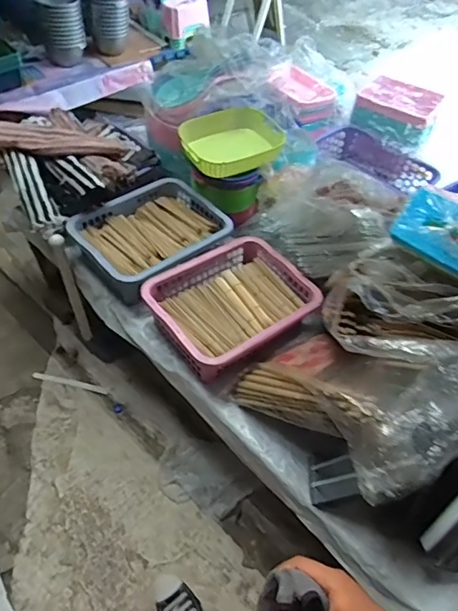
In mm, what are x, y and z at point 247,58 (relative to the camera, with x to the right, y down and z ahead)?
(57, -742, 1425)

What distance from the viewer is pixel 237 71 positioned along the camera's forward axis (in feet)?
4.686

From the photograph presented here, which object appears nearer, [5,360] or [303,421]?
[303,421]

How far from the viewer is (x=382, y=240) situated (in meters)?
1.091

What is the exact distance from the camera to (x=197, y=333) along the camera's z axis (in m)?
1.166

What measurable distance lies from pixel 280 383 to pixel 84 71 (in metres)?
1.842

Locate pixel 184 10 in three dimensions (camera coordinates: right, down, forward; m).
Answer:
(-0.232, -1.529, 2.459)

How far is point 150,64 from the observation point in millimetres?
2275

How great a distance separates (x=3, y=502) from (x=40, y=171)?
0.953m

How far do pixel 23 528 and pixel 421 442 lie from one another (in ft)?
3.584

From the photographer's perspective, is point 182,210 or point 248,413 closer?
point 248,413

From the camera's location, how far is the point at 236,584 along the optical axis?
4.138 feet

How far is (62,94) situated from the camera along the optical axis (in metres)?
2.161

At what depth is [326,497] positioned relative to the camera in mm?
1003

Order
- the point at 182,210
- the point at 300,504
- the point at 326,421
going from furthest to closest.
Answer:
the point at 182,210, the point at 300,504, the point at 326,421

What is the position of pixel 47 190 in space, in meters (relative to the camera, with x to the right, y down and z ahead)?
(-0.523, -0.331, 1.369)

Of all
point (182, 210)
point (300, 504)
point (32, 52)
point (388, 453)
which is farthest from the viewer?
point (32, 52)

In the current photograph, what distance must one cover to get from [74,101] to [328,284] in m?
1.627

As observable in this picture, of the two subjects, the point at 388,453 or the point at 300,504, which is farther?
the point at 300,504

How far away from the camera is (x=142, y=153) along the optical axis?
152.3 cm

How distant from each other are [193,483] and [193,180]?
925 millimetres

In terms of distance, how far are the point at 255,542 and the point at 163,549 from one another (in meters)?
0.259

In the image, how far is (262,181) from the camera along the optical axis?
4.695ft
